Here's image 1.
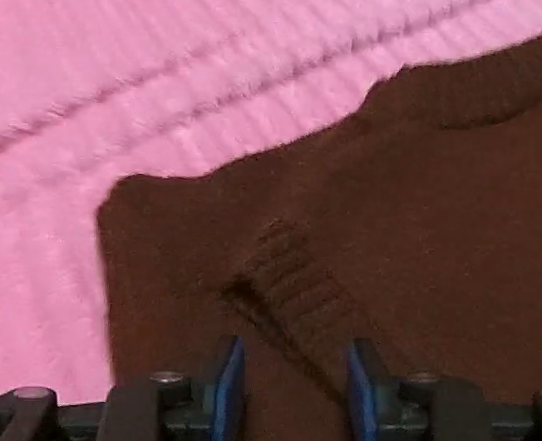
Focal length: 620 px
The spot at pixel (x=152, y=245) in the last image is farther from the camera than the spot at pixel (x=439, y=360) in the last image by 40 millimetres.
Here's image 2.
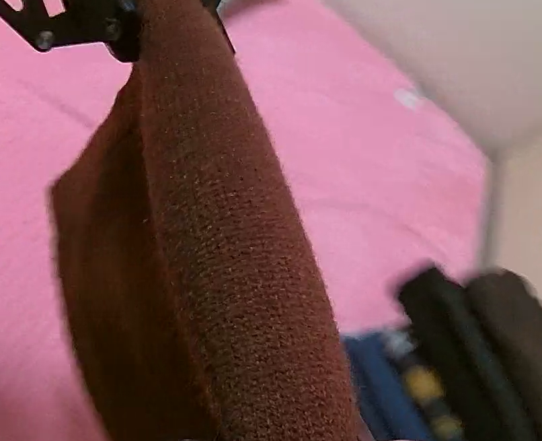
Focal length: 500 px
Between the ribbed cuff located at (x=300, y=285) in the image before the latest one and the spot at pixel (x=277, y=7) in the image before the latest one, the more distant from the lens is the spot at pixel (x=277, y=7) in the image before the latest one.
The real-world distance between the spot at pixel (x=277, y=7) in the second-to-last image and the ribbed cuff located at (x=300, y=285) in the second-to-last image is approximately 203 millimetres.
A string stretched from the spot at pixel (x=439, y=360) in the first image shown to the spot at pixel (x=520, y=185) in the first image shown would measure 93 millimetres.
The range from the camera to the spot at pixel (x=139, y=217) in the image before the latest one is 234 millimetres.
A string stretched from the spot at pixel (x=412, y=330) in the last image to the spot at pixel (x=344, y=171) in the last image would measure 542 millimetres.
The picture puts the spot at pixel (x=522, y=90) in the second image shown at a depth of 1440 millimetres.
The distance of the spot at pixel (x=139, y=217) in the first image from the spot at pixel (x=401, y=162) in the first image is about 105 millimetres.
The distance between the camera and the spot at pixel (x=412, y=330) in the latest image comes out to 554 millimetres.
